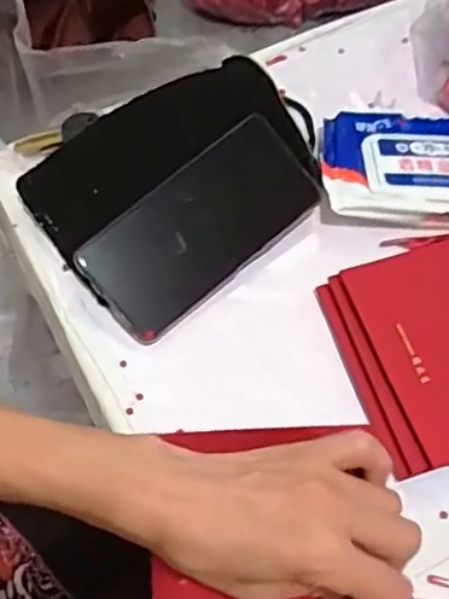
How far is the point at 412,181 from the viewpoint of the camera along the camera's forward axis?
0.510m

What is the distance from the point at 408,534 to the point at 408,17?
45.3 cm

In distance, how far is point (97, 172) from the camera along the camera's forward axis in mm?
484

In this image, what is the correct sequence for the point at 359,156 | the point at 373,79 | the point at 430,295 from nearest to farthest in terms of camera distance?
the point at 430,295
the point at 359,156
the point at 373,79

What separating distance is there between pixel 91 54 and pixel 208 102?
158 mm

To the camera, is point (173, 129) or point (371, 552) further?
point (173, 129)

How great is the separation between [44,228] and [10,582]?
251 millimetres

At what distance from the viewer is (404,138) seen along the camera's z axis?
528 mm

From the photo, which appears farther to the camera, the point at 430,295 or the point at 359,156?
the point at 359,156

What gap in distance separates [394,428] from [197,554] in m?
0.186

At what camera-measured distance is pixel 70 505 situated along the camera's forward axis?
0.980ft

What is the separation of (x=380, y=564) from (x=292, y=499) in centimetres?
4.8

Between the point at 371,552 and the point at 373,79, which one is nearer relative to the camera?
the point at 371,552

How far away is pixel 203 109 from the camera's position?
498 millimetres

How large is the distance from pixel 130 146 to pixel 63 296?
0.372ft

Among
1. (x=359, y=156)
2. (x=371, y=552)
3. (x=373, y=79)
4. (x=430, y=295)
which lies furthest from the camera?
(x=373, y=79)

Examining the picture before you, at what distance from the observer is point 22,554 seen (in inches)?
18.55

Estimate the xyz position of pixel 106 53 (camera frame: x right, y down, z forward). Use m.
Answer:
(-0.100, -0.205, 0.599)

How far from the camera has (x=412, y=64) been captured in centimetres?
59.3

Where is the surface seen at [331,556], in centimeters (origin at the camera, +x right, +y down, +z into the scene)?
(4.5, 10.9, 28.5)

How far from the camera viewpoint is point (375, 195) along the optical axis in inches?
19.89

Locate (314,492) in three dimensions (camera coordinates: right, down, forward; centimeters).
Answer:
(4.0, 8.6, 30.2)

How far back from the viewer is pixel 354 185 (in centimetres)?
50.7
